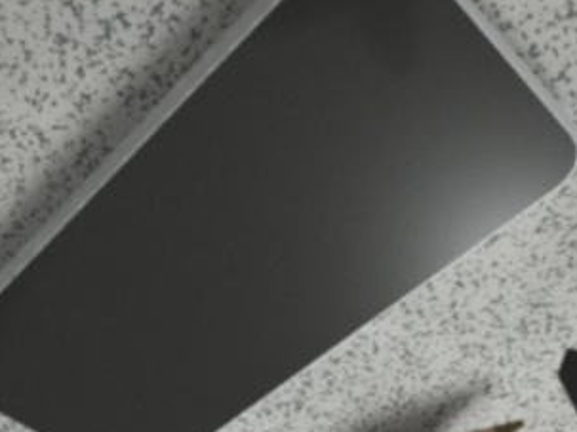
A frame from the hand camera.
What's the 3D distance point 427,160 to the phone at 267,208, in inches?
1.4 inches
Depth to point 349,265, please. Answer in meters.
0.158 meters
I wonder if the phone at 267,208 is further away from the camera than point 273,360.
nope
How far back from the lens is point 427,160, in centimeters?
14.4 centimeters
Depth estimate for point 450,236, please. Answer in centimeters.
15.5 centimeters
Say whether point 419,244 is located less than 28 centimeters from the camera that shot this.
yep
